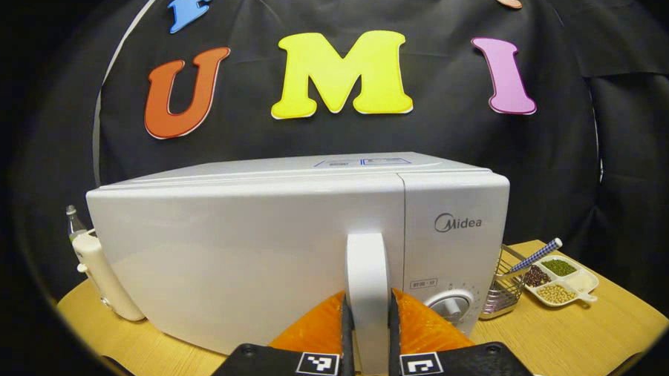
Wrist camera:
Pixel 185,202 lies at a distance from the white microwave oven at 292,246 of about 8.0cm.
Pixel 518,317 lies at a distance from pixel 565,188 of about 58.3cm.
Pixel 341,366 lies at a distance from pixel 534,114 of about 78.5cm.
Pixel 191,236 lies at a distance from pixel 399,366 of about 15.0cm.
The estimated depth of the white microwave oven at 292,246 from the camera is 13.5cm.
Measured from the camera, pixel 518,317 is 21.8cm away.
